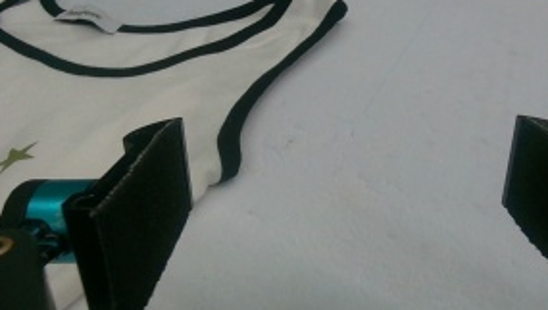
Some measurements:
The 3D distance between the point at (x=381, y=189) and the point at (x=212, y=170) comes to 0.071 meters.
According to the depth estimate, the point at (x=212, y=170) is 0.179 meters from the camera.
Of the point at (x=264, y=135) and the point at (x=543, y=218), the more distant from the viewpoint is the point at (x=264, y=135).
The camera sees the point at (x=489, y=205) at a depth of 0.159 meters.
